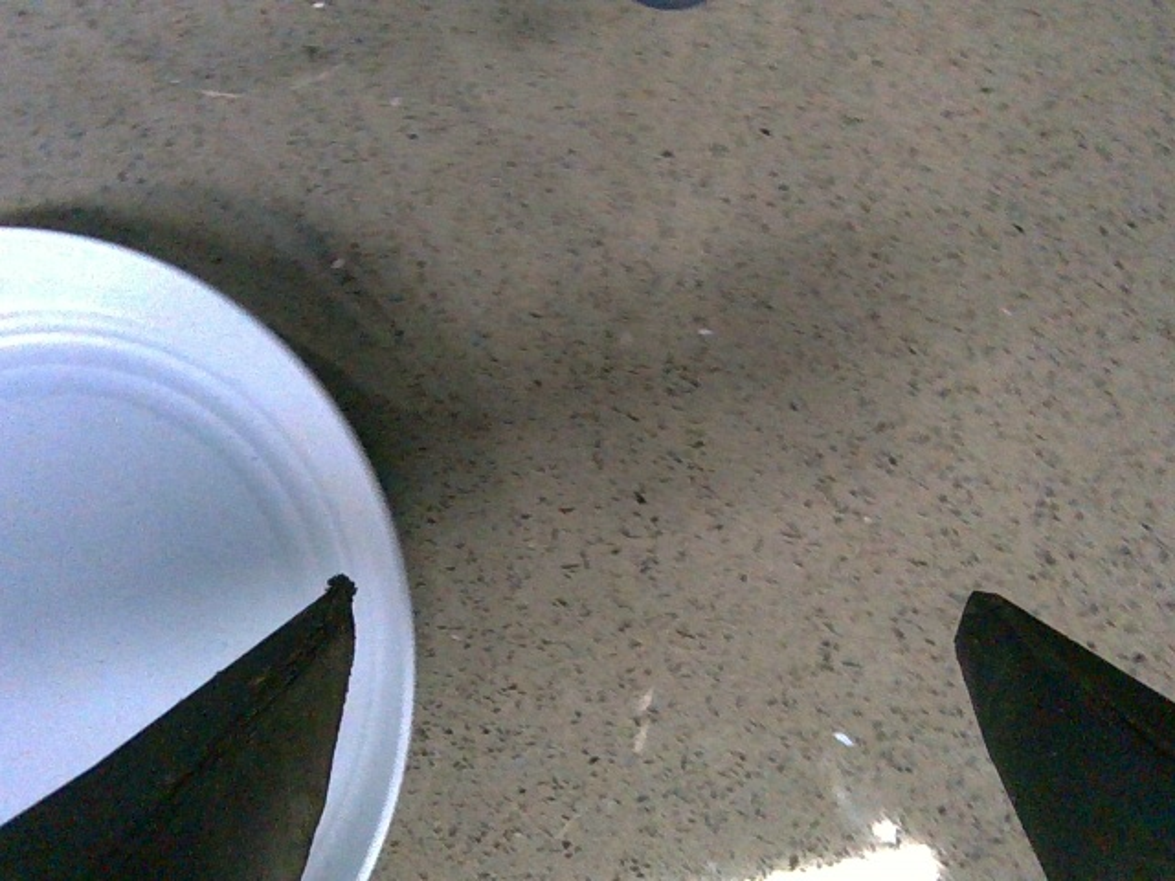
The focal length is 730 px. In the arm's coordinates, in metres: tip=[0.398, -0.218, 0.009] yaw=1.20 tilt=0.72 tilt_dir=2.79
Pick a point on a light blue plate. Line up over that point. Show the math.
Light blue plate: pixel (147, 533)
Spot straight below the gripper: (617, 602)
Gap right in the image ~ -0.129 m
Gap up in the image ~ 0.015 m
Image right, in the arm's axes = (cos(yaw), sin(yaw)) = (cos(1.20), sin(1.20)) = (0.362, 0.932)
Image up, in the arm's axes = (-sin(yaw), cos(yaw)) = (-0.932, 0.362)
Move = gap right * image right + gap up * image up = -0.129 * (0.362, 0.932) + 0.015 * (-0.932, 0.362) = (-0.061, -0.115) m
Target = tip + move = (0.398, -0.218) + (-0.061, -0.115) = (0.337, -0.333) m
Distance to move = sqrt((-0.061)**2 + (-0.115)**2) = 0.130 m
Already lined up (within 0.02 m)? 0.130 >= 0.02, so no
